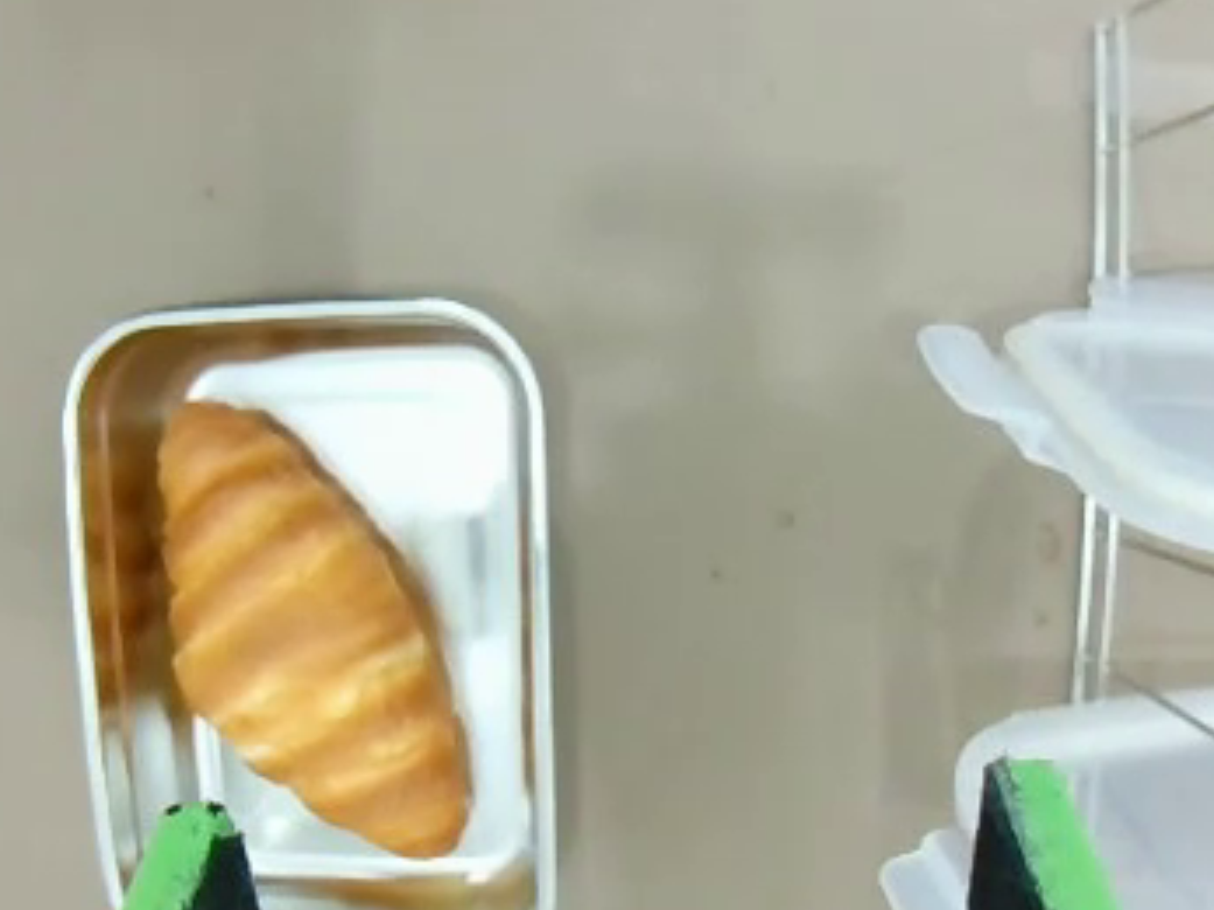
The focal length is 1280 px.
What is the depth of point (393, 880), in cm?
38.2
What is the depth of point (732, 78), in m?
0.345
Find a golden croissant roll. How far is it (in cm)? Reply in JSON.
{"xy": [306, 652], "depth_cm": 33.0}
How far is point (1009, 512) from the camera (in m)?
0.357
